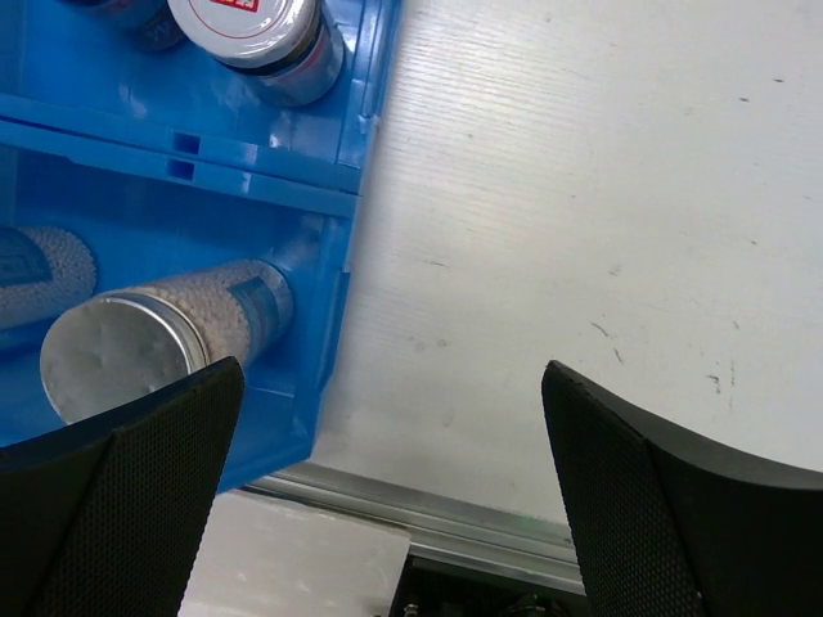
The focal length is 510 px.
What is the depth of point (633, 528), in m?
0.088
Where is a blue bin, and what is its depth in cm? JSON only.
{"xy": [149, 154], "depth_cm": 20.6}
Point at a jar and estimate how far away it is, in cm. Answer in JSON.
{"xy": [130, 341], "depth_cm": 17.7}
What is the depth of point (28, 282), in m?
0.268
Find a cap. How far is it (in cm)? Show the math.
Location: (250, 32)
Opposite edges: (185, 34), (306, 34)
Size in the image = 306 − 185 = 121 px
Actual size ≈ 5.0 cm
Depth = focal length × actual size ÷ size in the image = 510 × 5.0 ÷ 121 = 21.1 cm
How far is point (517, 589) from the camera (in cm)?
35.7
